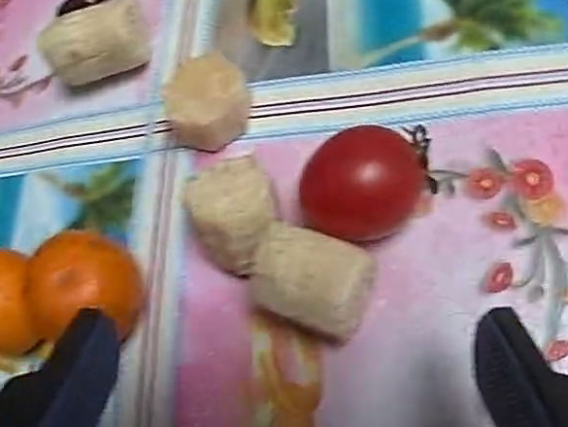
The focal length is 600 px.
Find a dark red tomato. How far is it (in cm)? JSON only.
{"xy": [360, 185], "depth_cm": 14.5}
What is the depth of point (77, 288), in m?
0.154
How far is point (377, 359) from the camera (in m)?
0.150
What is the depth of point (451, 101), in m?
0.173
